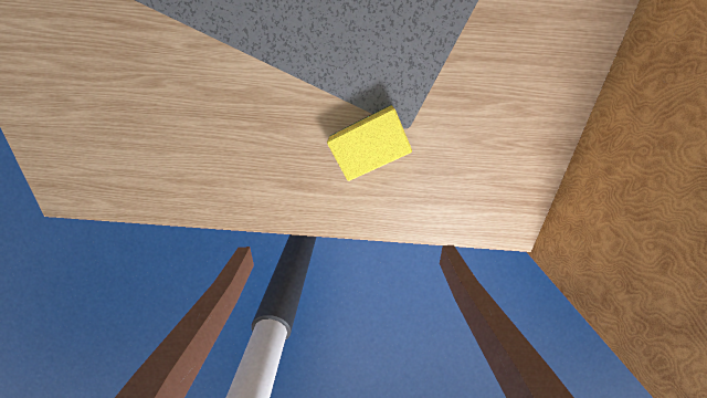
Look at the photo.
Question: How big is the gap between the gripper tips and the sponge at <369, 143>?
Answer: 27.9 centimeters.

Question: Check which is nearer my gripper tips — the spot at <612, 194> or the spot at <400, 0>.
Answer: The spot at <400, 0>.

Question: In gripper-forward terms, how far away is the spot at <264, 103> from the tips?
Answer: 32.2 centimeters.

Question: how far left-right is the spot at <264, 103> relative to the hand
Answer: Left: 12.9 centimeters.

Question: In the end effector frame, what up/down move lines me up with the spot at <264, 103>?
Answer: Up: 3.6 centimeters.

